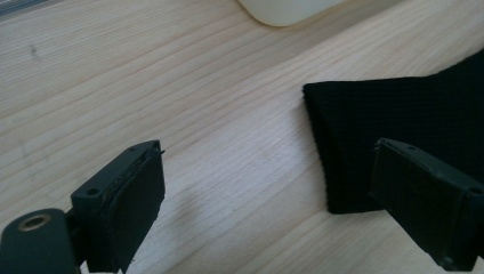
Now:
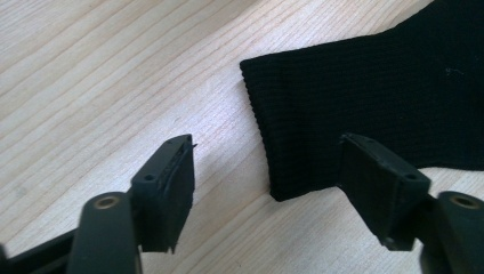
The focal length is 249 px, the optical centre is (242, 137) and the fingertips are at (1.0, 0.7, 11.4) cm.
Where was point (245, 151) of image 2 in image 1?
[302, 167]
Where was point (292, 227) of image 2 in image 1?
[351, 251]
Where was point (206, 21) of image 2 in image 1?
[268, 56]
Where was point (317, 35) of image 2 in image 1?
[366, 76]
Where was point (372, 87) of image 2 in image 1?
[424, 120]
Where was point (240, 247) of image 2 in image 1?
[293, 266]
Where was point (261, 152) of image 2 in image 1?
[318, 169]
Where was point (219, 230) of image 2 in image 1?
[273, 244]
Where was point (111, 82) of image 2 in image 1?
[182, 95]
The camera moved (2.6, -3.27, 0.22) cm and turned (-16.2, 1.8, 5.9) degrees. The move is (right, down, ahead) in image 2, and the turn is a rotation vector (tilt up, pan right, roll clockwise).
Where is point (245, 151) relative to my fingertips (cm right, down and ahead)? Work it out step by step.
Same point in image 1: (302, 167)
Lens distortion: small
With the camera's turn undone = (302, 167) rotated by (16.2, -1.8, -5.9) degrees = (293, 90)
Shift in y = 90 - 151 = -61 px
Pixels from centre = 90 - 137 = -47 px
Depth = (focal length * move down - pixels from centre * move ahead) / shift = (249 * (-3.27) - (-47) * 0.22) / (-61) = (-814.23 - (-10.34)) / (-61) = -803.89 / (-61) = 13.2 cm
Right of the camera = (x - centre x) * depth / focal length = (245 - 242) * 13.2 / 249 = 0.2 cm
Down from the camera = (y - centre y) * depth / focal length = (151 - 137) * 13.2 / 249 = 0.7 cm
Offset = (right, down, depth) - fingertips = (0.2, 0.7, 13.2) - (1.0, 0.7, 11.4) = (-0.8, 0.0, 1.8) cm
Between the fingers? no
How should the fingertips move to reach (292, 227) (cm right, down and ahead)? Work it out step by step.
Same point in image 1: (351, 251)
Lens distortion: small
With the camera's turn undone = (351, 251) rotated by (16.2, -1.8, -5.9) degrees = (341, 163)
Shift in y = 163 - 227 = -64 px
Pixels from centre = 163 - 137 = 26 px
Depth = (focal length * move down - pixels from centre * move ahead) / shift = (249 * (-3.27) - 26 * 0.22) / (-64) = (-814.23 - 5.72) / (-64) = -819.95 / (-64) = 12.8 cm
Right of the camera = (x - centre x) * depth / focal length = (292 - 242) * 12.8 / 249 = 2.6 cm
Down from the camera = (y - centre y) * depth / focal length = (227 - 137) * 12.8 / 249 = 4.6 cm
Offset = (right, down, depth) - fingertips = (2.6, 4.6, 12.8) - (1.0, 0.7, 11.4) = (1.6, 3.9, 1.4) cm
Between the fingers? no
